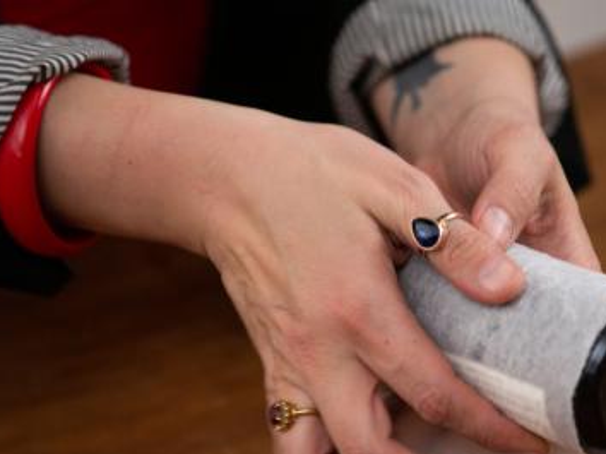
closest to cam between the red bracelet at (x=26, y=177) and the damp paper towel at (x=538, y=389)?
the damp paper towel
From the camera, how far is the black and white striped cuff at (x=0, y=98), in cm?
about 72.4 cm
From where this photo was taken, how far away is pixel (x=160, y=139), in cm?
about 70.5 cm
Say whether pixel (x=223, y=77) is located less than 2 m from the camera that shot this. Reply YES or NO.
YES
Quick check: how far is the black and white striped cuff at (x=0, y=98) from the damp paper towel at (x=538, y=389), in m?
about 0.252 m
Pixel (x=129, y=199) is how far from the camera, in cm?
about 72.6 cm
